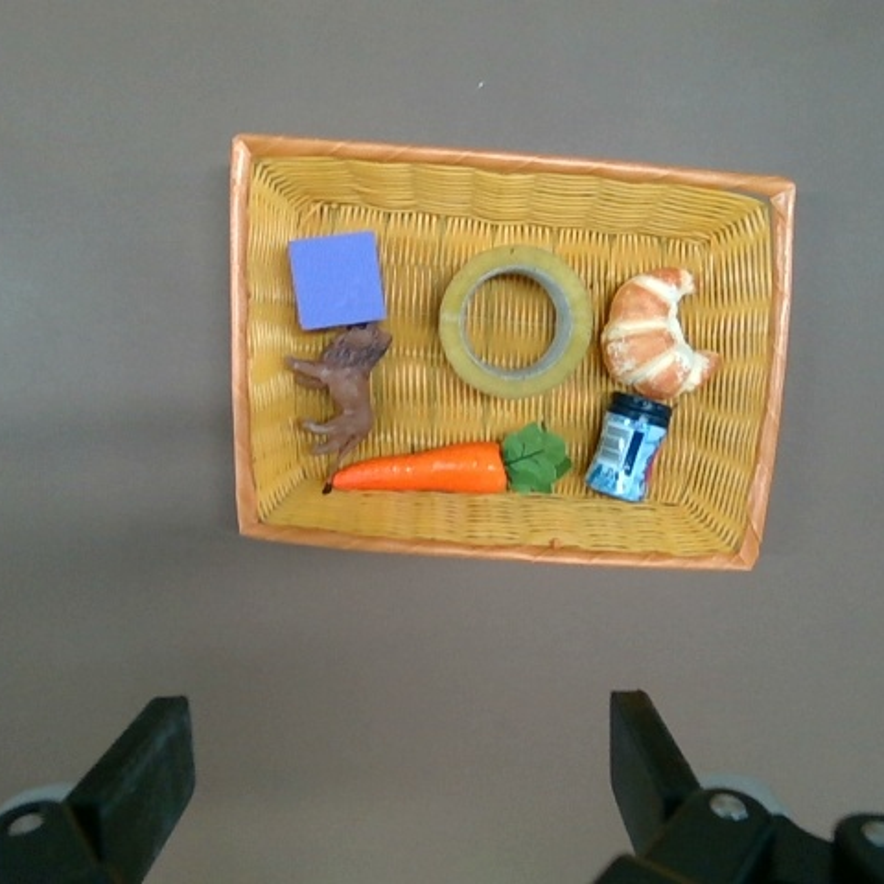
To land the fingertips on the tape at pixel (529, 262), translate the gripper 7.1 cm right, 14.9 cm up and 36.2 cm forward.
